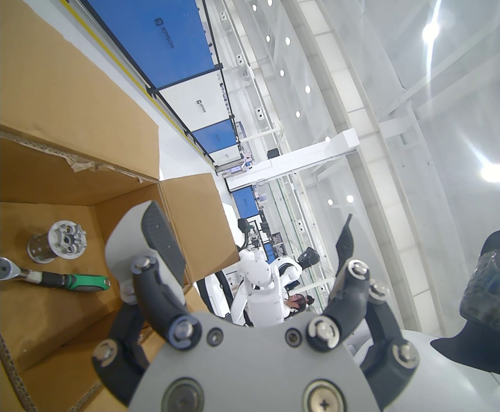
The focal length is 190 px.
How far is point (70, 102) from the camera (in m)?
0.19
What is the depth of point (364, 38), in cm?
408.5
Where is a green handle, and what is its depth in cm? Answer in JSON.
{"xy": [73, 282], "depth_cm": 27.3}
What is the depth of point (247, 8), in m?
6.42
